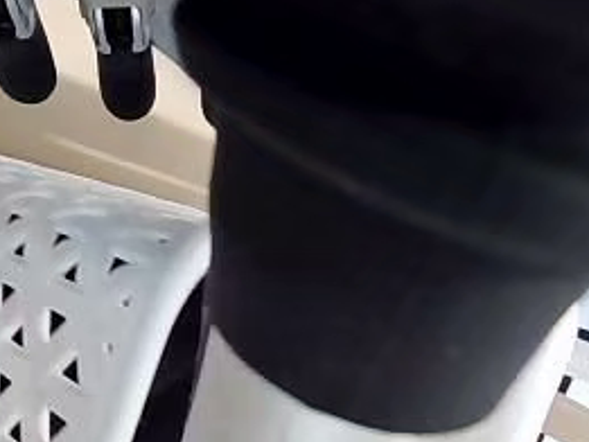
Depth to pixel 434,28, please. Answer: From the viewpoint of this photo, pixel 434,28 is 4.7 cm away.
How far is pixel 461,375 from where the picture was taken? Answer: From the viewpoint of this photo, pixel 461,375 is 6.6 cm away.
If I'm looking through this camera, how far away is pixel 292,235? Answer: The distance between the lens and pixel 292,235 is 6.0 cm.
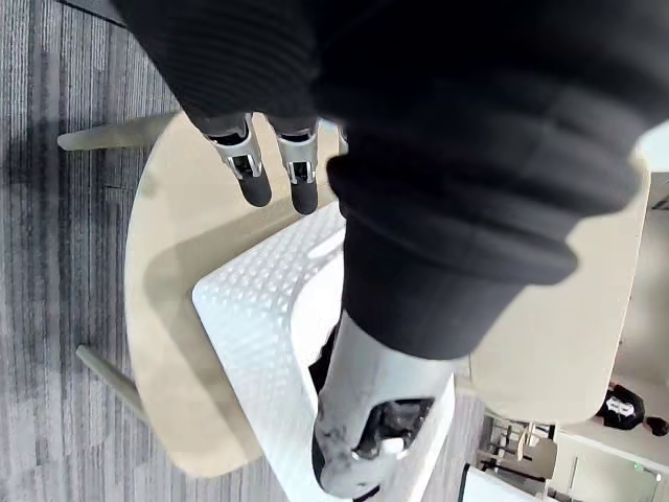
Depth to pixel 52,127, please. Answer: From the viewpoint of this photo, pixel 52,127 is 49.4 cm away.
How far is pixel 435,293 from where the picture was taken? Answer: From the viewpoint of this photo, pixel 435,293 is 6.4 cm away.
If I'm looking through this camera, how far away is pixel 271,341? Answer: The distance between the lens and pixel 271,341 is 22.1 cm.
